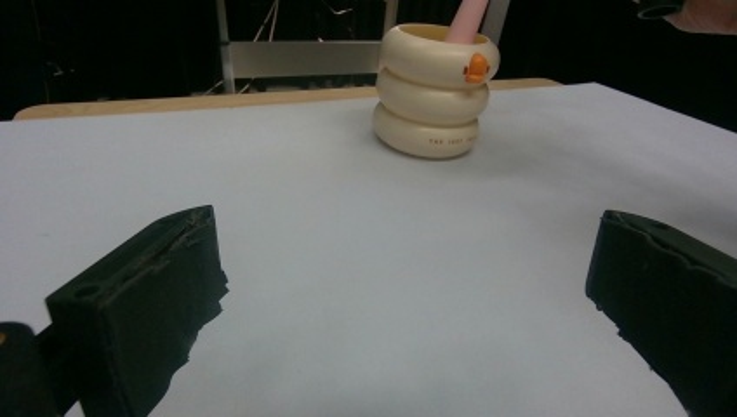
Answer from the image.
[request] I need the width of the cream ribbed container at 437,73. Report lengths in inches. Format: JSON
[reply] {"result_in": 3.8}
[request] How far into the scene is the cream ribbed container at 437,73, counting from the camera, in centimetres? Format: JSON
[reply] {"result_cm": 29.6}
